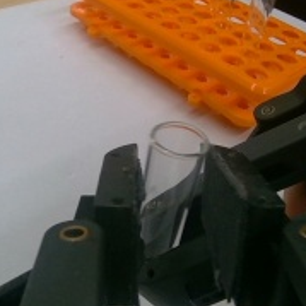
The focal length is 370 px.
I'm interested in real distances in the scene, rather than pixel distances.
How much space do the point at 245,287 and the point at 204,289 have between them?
0.020m

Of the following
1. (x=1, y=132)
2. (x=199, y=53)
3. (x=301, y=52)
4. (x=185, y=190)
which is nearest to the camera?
(x=185, y=190)

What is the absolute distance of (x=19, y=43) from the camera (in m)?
0.363

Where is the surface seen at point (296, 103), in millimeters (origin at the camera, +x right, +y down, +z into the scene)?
(52, -18, 140)

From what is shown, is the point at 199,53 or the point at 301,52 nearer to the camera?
the point at 199,53

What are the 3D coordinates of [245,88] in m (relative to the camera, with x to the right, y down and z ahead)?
(0.067, -0.047, 0.276)

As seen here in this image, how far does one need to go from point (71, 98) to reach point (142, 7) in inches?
4.42

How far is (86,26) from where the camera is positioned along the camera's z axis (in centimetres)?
40.6

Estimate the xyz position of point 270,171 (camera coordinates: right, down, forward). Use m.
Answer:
(0.041, 0.007, 0.133)

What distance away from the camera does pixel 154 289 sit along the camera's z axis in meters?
0.096

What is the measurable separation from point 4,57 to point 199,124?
0.190 m

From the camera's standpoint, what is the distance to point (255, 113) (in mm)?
154

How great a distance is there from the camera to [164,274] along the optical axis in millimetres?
95

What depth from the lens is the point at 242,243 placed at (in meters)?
0.077

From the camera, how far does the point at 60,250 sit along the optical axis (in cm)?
6.6

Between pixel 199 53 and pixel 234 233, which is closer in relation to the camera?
pixel 234 233

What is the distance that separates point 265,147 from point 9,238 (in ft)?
0.500

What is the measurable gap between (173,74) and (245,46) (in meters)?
0.062

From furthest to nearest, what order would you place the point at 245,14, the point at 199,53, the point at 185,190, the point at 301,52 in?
the point at 245,14, the point at 301,52, the point at 199,53, the point at 185,190

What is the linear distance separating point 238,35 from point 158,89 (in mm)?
84

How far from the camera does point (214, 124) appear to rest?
0.312m

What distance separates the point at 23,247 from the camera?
0.205 m

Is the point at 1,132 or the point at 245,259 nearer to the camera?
the point at 245,259
